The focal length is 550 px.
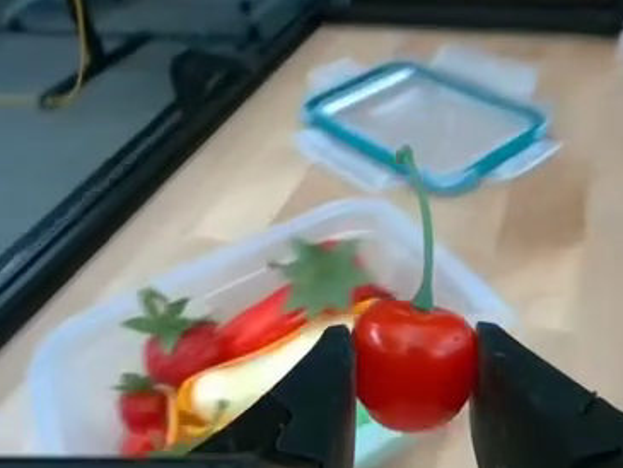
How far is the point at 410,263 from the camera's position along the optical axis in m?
0.253

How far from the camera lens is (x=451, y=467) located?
0.714 feet

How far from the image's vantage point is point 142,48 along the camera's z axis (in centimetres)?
288.0

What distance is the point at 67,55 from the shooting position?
293.6 cm

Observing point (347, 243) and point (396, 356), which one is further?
point (347, 243)

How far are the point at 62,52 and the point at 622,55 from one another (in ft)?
9.955

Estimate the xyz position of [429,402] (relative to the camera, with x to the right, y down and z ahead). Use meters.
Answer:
(0.020, 0.028, 0.091)

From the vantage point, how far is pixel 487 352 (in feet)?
0.289

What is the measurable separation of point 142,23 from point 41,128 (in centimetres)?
112.9

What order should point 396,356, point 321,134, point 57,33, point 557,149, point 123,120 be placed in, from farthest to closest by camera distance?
point 57,33, point 123,120, point 321,134, point 557,149, point 396,356

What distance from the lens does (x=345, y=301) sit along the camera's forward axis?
0.756 feet

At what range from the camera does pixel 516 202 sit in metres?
0.338

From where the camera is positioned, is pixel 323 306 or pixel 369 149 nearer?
pixel 323 306

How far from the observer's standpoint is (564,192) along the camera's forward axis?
1.111 ft

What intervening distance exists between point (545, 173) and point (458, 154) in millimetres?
59

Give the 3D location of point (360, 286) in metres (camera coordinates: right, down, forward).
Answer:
(0.022, 0.022, 0.234)

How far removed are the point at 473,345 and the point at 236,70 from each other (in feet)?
1.461

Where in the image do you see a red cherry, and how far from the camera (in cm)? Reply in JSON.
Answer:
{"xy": [413, 364], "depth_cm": 9.0}
